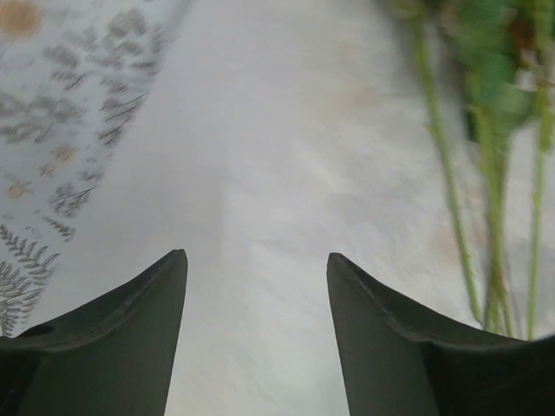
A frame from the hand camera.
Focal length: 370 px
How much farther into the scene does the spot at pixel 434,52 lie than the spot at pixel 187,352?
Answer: 0.054 m
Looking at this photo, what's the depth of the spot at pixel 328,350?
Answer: 0.316 m
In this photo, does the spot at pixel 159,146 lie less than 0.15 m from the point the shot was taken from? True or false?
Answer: False
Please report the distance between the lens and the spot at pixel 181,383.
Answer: 0.287 m
